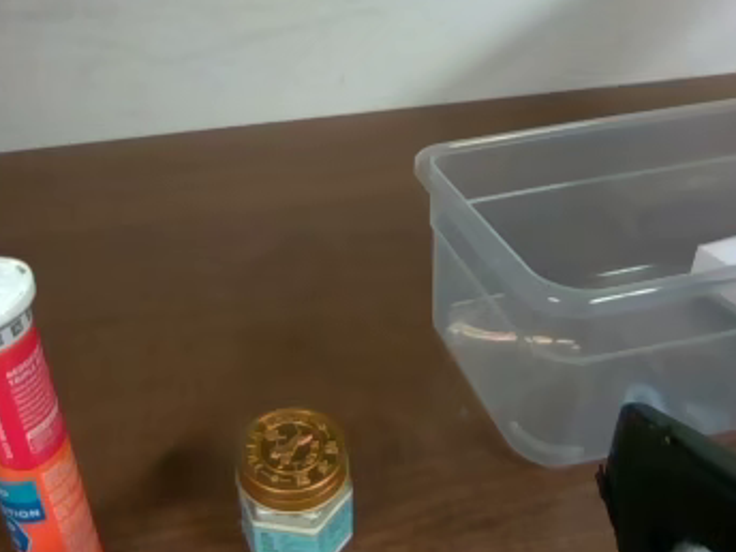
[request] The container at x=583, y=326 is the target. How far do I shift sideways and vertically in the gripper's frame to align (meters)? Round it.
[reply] Right 0.11 m, then down 0.08 m
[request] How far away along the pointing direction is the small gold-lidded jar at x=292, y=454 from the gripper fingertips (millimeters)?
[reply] About 109 mm
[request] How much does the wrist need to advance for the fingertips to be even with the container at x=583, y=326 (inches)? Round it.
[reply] About 5 in
